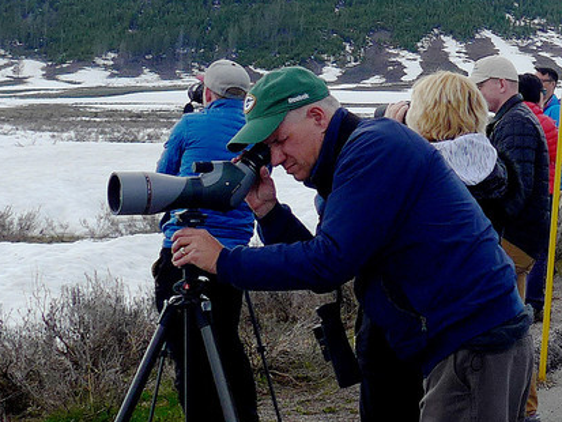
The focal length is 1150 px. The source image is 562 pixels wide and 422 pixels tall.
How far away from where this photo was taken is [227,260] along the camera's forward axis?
323 centimetres

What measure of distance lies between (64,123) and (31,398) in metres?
49.2

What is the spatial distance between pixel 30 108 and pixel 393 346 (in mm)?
70121

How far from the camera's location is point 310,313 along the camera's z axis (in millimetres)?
8989

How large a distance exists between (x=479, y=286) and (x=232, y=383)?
294 centimetres

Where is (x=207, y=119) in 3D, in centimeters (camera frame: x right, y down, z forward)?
(-39, -49, 612)

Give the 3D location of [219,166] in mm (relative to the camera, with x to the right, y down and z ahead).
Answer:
(-176, -127, 3330)

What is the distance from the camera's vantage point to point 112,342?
7420mm

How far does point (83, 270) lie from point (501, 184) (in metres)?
7.33

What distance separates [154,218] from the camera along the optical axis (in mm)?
16993

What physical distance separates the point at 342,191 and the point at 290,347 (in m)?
5.00

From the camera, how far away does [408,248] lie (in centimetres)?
318

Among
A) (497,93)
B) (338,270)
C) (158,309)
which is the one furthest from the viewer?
(158,309)

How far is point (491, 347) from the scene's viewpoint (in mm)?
3149

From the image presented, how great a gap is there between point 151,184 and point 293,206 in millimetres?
16161

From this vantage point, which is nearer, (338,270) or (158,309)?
(338,270)

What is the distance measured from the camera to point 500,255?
329cm

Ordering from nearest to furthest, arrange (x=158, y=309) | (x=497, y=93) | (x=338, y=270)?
(x=338, y=270) < (x=497, y=93) < (x=158, y=309)

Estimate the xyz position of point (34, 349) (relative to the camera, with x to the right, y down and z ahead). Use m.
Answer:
(-1.48, 0.83, 6.95)

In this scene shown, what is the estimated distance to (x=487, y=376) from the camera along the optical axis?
3.16 metres

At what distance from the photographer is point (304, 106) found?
3.23 m

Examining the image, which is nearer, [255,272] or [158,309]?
[255,272]
